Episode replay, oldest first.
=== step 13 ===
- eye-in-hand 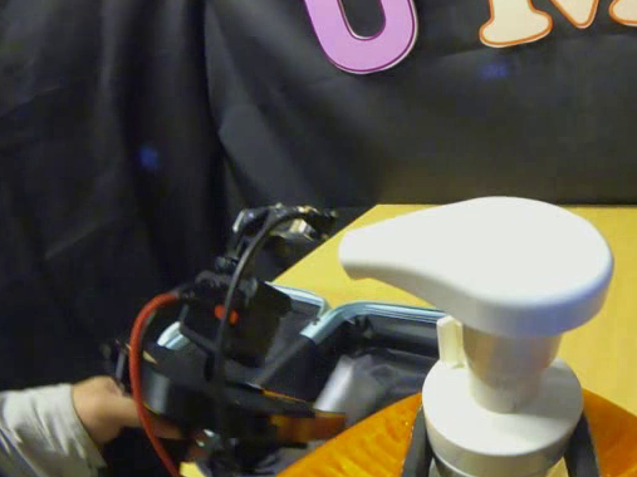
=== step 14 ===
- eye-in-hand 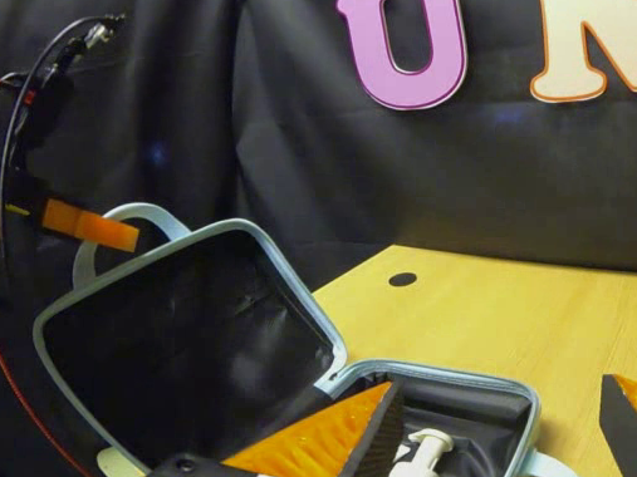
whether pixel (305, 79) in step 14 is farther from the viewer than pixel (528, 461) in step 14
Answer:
Yes
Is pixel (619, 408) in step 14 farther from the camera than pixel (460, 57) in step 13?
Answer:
No
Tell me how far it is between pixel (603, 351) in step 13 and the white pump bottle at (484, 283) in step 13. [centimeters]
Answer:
39.9 centimetres
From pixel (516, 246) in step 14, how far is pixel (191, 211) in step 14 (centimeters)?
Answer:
75.0 centimetres
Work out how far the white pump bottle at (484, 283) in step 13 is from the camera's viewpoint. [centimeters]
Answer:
6.6 centimetres
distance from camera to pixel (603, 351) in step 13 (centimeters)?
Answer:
33.5 centimetres
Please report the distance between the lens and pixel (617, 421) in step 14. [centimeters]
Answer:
9.7 centimetres
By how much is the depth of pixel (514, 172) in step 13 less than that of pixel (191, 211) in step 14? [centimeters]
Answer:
32.0 centimetres
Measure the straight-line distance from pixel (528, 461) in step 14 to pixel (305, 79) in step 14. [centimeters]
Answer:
90.4 centimetres
